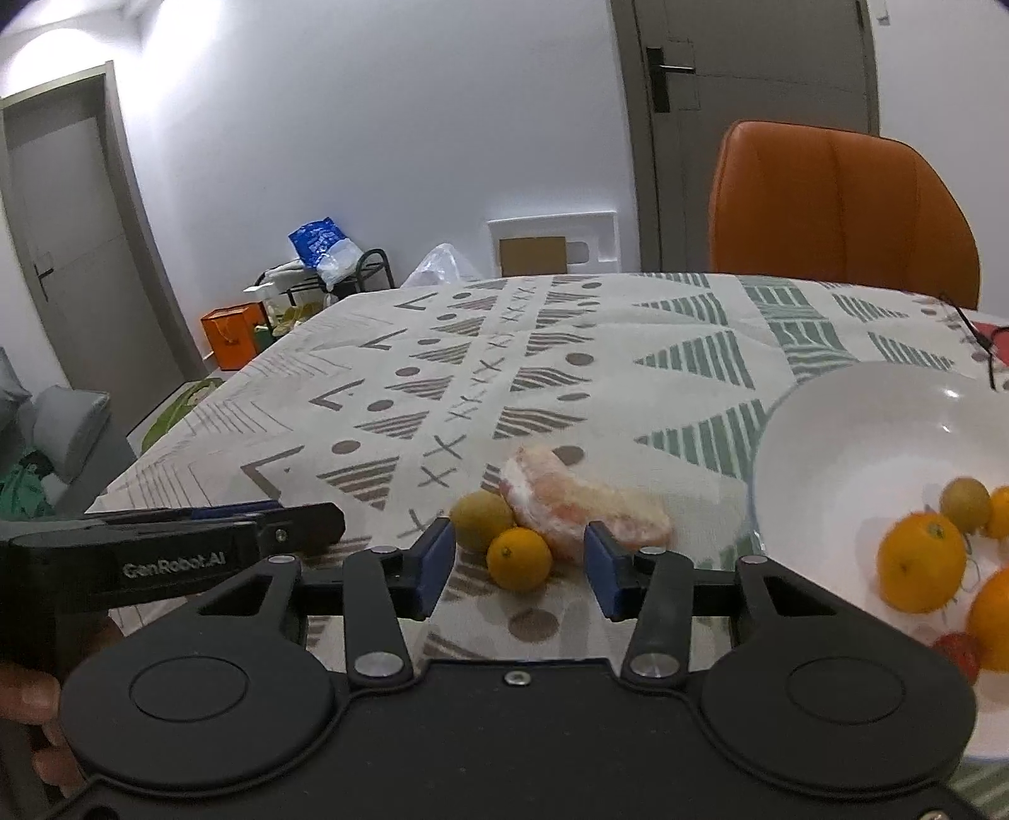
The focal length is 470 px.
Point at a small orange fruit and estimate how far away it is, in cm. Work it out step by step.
Location: (520, 559)
Endpoints: (499, 534), (538, 586)
Size in the image = sqrt((538 - 499)^2 + (586 - 534)^2) = 65 px
Actual size ≈ 2.5 cm
Depth = focal length * actual size / size in the image = 470 * 2.5 / 65 = 18.1 cm
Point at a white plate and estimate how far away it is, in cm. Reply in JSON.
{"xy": [863, 445], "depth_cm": 18.3}
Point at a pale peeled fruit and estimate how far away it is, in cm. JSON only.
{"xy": [552, 502], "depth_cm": 19.1}
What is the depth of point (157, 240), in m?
1.900
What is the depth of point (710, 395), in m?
0.256
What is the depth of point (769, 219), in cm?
52.9
